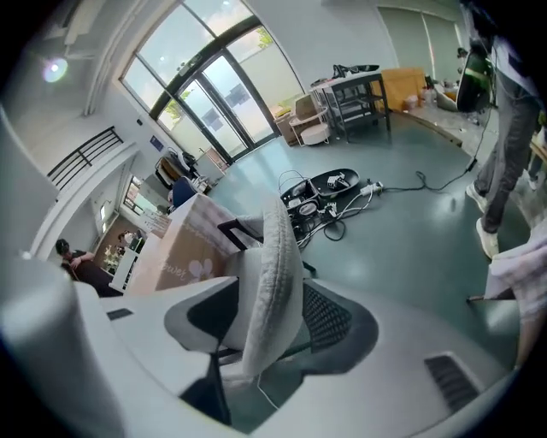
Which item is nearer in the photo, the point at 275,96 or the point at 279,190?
the point at 279,190

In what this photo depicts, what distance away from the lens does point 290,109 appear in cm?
232.5

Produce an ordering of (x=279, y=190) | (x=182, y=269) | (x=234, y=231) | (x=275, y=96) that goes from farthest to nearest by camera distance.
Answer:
1. (x=275, y=96)
2. (x=279, y=190)
3. (x=234, y=231)
4. (x=182, y=269)

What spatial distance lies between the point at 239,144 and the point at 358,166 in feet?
10.240

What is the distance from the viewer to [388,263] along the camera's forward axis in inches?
23.46

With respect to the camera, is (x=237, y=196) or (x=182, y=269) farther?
(x=237, y=196)

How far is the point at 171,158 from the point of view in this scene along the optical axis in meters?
2.836

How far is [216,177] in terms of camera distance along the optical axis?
3356mm

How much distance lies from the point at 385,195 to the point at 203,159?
145.81 inches

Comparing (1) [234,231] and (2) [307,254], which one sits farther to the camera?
(2) [307,254]

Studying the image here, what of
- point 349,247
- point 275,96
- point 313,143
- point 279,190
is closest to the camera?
point 349,247

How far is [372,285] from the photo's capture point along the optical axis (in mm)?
584

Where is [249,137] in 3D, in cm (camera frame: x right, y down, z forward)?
(-60.0, -210.3, 308.1)

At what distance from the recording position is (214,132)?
2.954 metres

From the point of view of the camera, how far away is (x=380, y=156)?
42.47 inches

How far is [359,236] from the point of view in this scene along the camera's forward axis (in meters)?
0.794

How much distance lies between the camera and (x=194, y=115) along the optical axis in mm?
2544

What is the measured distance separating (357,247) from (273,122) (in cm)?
327.8

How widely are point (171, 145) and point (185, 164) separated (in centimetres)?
92.7

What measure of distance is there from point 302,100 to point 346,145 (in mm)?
1143

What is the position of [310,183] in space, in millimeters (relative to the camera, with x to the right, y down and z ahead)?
(341, -297, 1110)

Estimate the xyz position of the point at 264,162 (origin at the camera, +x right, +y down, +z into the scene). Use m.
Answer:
(-0.161, -1.083, 2.446)

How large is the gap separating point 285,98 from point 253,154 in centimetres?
155.8
